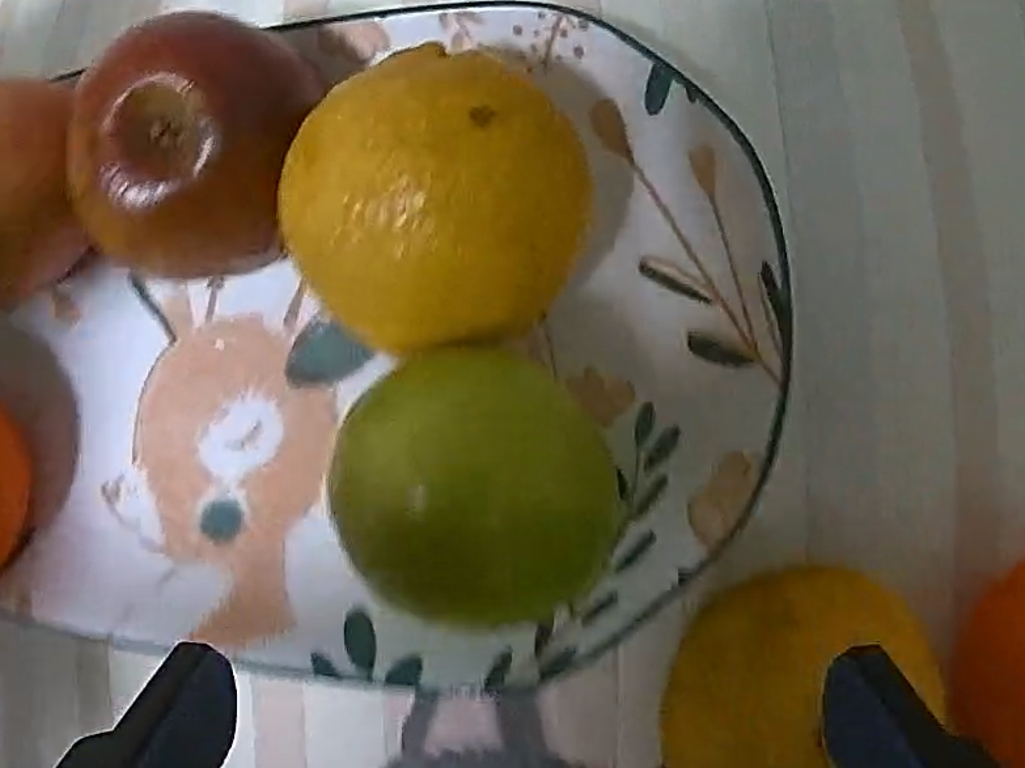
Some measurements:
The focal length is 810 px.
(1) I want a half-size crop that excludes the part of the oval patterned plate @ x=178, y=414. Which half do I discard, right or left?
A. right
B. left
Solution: B
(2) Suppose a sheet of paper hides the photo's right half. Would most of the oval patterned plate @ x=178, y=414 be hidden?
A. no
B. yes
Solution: A
